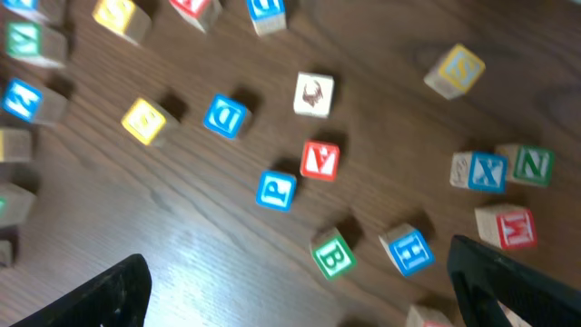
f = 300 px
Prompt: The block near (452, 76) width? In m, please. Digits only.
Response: 0.035

